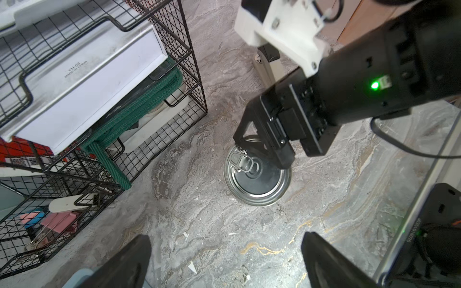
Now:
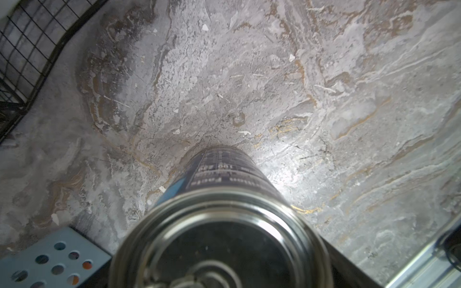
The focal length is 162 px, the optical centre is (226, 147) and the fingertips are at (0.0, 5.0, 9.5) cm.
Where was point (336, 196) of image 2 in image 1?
[292, 241]
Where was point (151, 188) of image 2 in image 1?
[178, 233]
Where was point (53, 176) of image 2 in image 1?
[127, 224]
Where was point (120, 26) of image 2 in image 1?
[175, 150]
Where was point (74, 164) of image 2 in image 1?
[140, 218]
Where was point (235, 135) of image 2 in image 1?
[227, 201]
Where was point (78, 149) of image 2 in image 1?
[144, 209]
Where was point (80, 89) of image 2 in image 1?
[152, 178]
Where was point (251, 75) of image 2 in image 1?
[234, 169]
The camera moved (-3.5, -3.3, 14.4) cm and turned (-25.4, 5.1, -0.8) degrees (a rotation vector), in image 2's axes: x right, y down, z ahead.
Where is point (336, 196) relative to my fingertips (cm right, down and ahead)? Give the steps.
In image 1: (292, 241)
Lens distortion: small
With the camera's turn undone = (292, 241) rotated by (25.4, -5.1, 0.8) degrees = (268, 160)
Disparity in x = 268 - 336 = -68 px
Pixels from centre = 268 - 226 = 42 px
Depth = (focal length · move right - pixels from centre · move ahead) / disparity = (162 · (-3.5) - 42 · 14.4) / (-68) = (-567 - 604.8) / (-68) = -1171.8 / (-68) = 17.2 cm
Right of the camera ≈ 11.7 cm
Down from the camera ≈ 4.9 cm
From the fingertips = (right, down, depth) - fingertips = (11.7, 4.9, 17.2) - (0.0, 5.0, 9.5) = (11.7, -0.1, 7.7) cm
Would the fingertips close on that exact spot? no
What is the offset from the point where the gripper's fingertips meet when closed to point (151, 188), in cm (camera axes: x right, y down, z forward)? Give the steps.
In image 1: (178, 233)
Lens distortion: small, but non-square pixels can throw off triangulation
Depth by eye ≈ 16.7 cm
Right of the camera ≈ -7.8 cm
Down from the camera ≈ 4.0 cm
From the fingertips = (right, down, depth) - fingertips = (-7.8, 4.0, 16.7) - (0.0, 5.0, 9.5) = (-7.8, -1.0, 7.2) cm
Would the fingertips close on that exact spot? no
